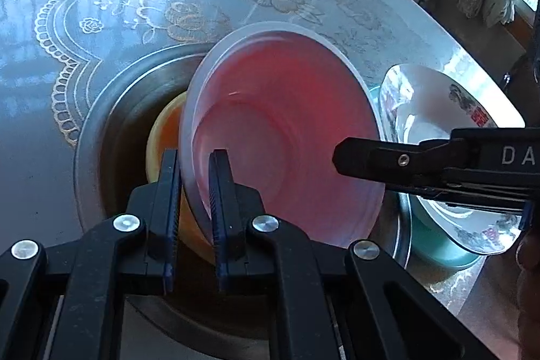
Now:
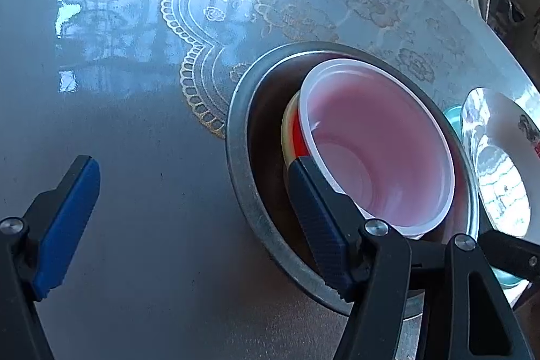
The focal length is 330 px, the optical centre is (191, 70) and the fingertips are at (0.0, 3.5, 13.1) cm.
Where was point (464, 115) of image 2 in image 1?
[382, 98]
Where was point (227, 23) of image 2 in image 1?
[105, 33]
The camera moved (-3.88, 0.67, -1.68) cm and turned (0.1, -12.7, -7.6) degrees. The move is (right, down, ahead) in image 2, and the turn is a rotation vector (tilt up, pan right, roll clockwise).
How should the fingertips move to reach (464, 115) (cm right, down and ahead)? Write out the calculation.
In image 1: (382, 98)
Lens distortion: too large to triangulate
Depth by eye ≈ 20.1 cm
Right of the camera ≈ 22.5 cm
Down from the camera ≈ 3.7 cm
From the fingertips = (right, down, depth) − fingertips = (22.5, 3.7, 20.1) − (0.0, 3.5, 13.1) = (22.5, 0.2, 7.0) cm
Would closing now pinch that exact spot? no
